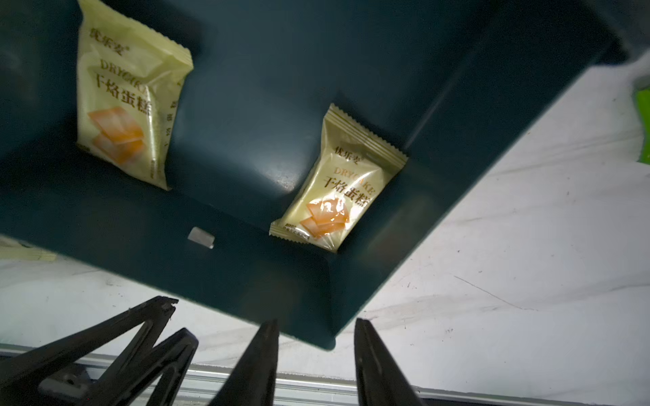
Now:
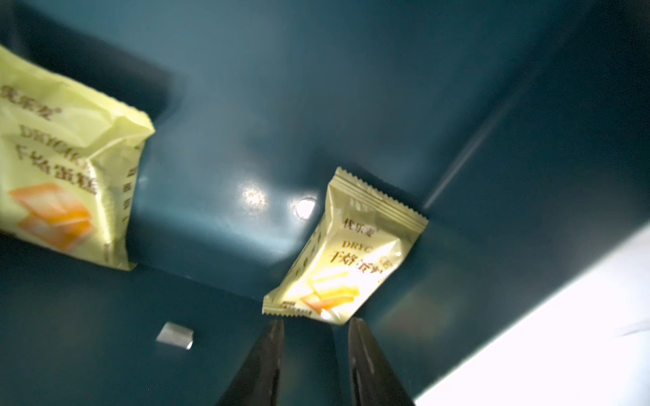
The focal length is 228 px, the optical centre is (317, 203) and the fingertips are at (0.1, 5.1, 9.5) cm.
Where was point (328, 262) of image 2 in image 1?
[322, 186]
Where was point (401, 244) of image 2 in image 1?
[383, 173]
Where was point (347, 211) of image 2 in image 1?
[338, 140]
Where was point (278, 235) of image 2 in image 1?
[285, 171]
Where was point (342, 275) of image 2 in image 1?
[334, 201]
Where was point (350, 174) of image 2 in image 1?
[342, 111]
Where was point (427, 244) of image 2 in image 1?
[406, 178]
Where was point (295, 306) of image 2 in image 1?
[296, 228]
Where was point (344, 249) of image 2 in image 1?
[335, 175]
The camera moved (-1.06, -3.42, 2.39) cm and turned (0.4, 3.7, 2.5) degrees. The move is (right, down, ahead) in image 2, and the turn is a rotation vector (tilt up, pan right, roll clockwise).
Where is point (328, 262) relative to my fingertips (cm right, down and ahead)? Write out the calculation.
Same point in image 1: (322, 186)
Lens distortion: small
Without the rotation = (322, 186) rotated by (-0.4, -3.7, -2.5) degrees = (307, 188)
Disparity in y = 188 - 262 = -74 px
Pixels from centre = 188 - 203 = -15 px
Depth = (focal length · move down - pixels from centre · move ahead) / disparity = (228 · (-3.42) - (-15) · 2.39) / (-74) = (-779.76 - (-35.85)) / (-74) = -743.91 / (-74) = 10.1 cm
Right of the camera ≈ 0.5 cm
Down from the camera ≈ 2.4 cm
From the fingertips = (right, down, depth) - fingertips = (0.5, 2.4, 10.1) - (0.1, 5.1, 9.5) = (0.4, -2.7, 0.6) cm
Between the fingers? no
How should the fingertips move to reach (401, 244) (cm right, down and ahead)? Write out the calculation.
Same point in image 1: (383, 173)
Lens distortion: small, but non-square pixels can throw off triangulation
Estimated depth ≈ 11.1 cm
Right of the camera = (x - centre x) · depth / focal length = (401 - 317) · 11.1 / 228 = 4.1 cm
Down from the camera = (y - centre y) · depth / focal length = (244 - 203) · 11.1 / 228 = 2.0 cm
From the fingertips = (right, down, depth) - fingertips = (4.1, 2.0, 11.1) - (0.1, 5.1, 9.5) = (4.0, -3.1, 1.6) cm
Between the fingers? no
